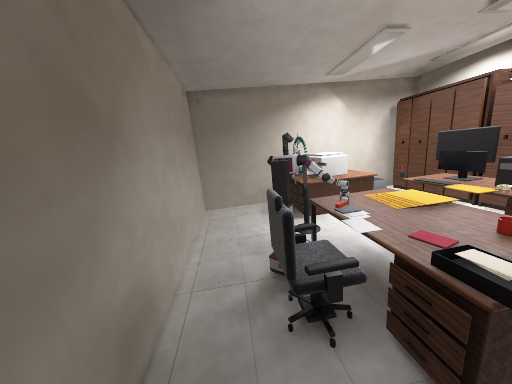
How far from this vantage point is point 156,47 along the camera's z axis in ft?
8.750

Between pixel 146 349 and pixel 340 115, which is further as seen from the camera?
pixel 340 115

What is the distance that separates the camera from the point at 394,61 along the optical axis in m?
4.067

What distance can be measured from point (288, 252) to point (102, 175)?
4.230 feet

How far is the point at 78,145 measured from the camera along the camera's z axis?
105.8 cm

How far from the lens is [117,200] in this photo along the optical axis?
1347 millimetres

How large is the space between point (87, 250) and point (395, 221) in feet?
7.381

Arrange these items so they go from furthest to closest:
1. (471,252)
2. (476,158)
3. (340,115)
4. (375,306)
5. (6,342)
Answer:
(340,115) > (476,158) > (375,306) > (471,252) > (6,342)

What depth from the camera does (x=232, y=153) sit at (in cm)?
504.2

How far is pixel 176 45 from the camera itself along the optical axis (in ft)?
8.754

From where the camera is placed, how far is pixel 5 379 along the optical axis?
62.4cm

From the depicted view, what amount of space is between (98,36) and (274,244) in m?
2.023

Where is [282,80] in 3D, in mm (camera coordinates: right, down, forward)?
(624, -2624, 4535)

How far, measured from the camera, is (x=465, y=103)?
3.631m

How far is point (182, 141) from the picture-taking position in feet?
11.732

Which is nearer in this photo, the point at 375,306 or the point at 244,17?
the point at 375,306

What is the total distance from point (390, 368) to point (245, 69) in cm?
441.2

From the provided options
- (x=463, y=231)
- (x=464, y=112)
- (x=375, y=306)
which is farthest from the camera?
(x=464, y=112)

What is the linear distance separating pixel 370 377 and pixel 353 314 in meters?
0.487

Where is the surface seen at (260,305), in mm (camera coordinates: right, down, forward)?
(44, 1118, 1898)

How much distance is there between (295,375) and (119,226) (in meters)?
1.564

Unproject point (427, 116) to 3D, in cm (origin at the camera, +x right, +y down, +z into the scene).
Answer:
(385.9, -169.9, 433.6)

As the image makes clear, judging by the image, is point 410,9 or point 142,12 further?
point 410,9
